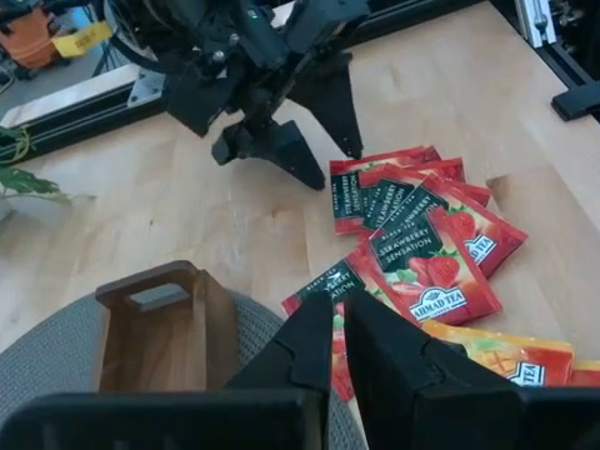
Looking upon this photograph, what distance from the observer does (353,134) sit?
31.1 cm

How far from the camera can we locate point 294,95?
0.973 ft

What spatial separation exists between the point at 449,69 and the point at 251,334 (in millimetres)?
308

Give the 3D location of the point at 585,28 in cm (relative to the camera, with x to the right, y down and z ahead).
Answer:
(33.1, -22.8, 47.0)

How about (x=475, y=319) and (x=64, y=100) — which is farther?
(x=64, y=100)

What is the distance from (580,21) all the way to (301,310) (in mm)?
562

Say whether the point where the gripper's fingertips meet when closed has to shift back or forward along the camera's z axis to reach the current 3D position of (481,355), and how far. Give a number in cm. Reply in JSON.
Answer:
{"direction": "forward", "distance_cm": 10.3}

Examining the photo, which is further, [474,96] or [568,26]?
[568,26]

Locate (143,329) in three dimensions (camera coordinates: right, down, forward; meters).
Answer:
(-0.112, 0.075, 0.286)

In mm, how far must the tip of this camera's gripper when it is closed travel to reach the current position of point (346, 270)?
174

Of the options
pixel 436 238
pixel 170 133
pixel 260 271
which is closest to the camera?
pixel 436 238

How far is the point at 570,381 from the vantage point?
0.633 feet

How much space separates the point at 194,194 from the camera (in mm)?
397

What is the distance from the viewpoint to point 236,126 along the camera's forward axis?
13.78 inches

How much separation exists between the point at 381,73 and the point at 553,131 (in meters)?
0.180

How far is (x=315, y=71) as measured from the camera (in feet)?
0.965

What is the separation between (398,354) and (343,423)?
183mm

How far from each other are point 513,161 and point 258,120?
0.201 m

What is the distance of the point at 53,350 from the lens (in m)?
0.329

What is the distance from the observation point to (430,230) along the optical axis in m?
0.270

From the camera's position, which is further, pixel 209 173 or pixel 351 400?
pixel 209 173

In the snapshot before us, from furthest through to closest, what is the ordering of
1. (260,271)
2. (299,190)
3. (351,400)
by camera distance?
(299,190) > (260,271) > (351,400)

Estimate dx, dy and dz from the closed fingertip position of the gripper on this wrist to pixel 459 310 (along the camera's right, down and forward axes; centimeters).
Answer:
(8.4, 3.0, 12.7)

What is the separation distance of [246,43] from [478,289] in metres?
0.212

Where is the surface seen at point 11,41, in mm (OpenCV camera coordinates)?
(-2048, -1301, 2838)

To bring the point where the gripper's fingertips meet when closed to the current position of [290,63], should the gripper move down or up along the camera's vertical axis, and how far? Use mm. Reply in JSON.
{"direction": "up", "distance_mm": 127}

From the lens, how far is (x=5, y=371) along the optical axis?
331 mm
